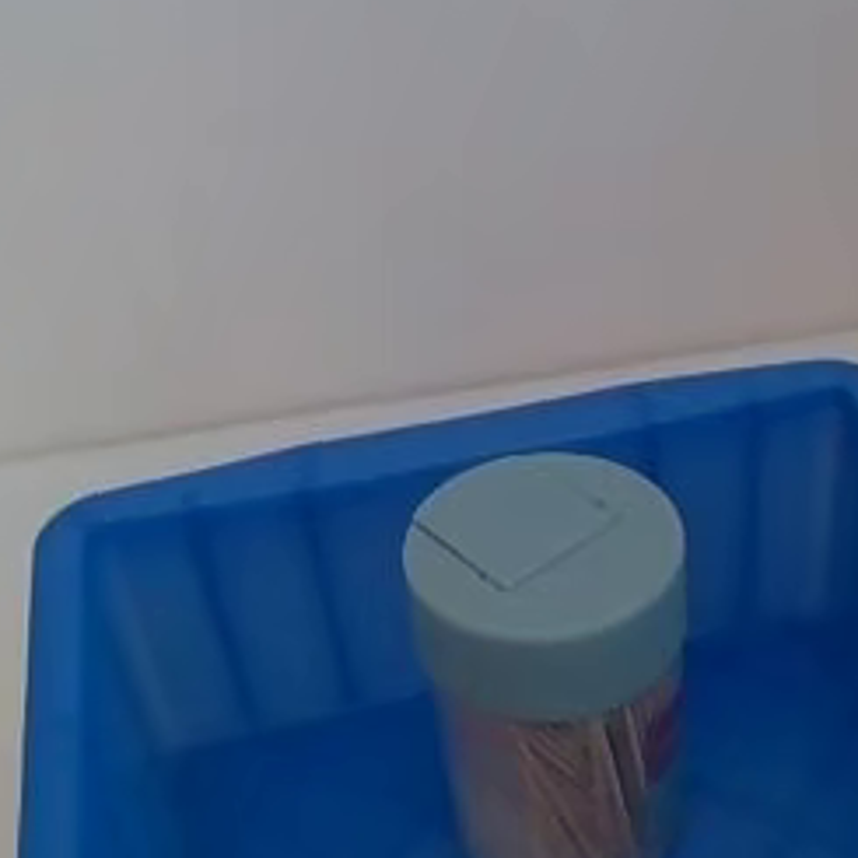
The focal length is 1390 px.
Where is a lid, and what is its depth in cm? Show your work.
Position in the image: (551, 555)
Opposite edges: (407, 586), (681, 586)
Span in pixels = 681 - 407 = 274 px
True span ≈ 4.4 cm
Depth = focal length * true span / span in pixels = 1390 * 4.4 / 274 = 22.3 cm
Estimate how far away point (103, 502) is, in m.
0.26
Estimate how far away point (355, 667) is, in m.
0.30
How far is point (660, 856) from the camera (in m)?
0.27
